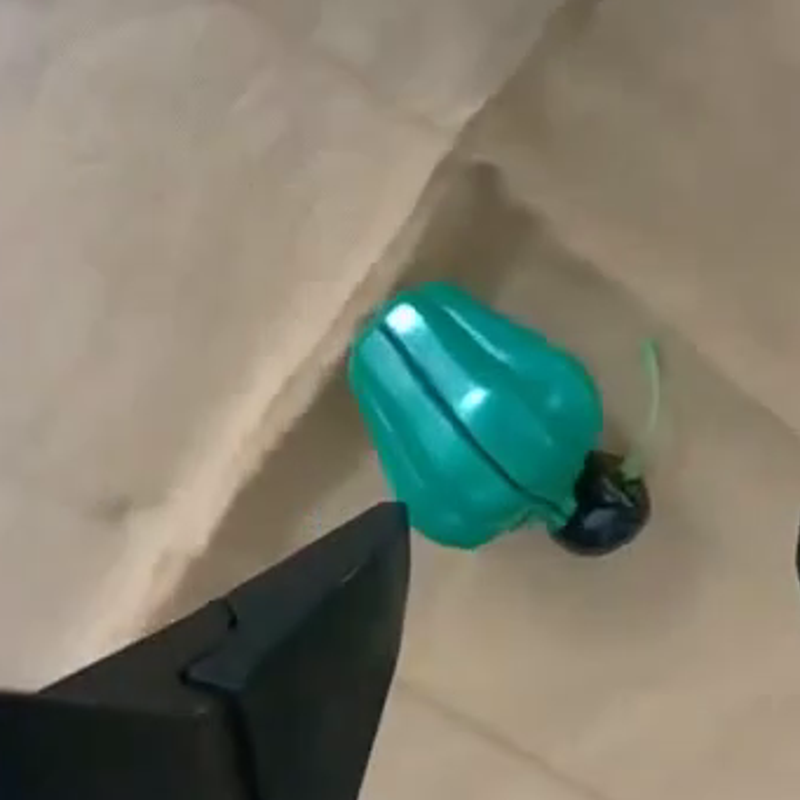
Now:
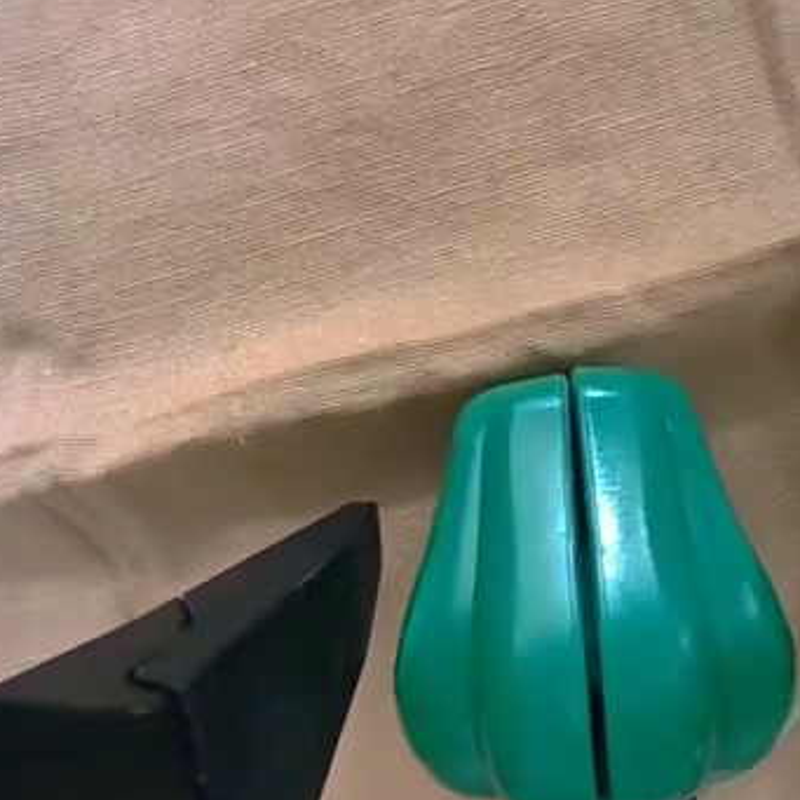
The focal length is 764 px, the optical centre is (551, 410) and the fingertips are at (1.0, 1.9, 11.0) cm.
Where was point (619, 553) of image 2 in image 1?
[465, 399]
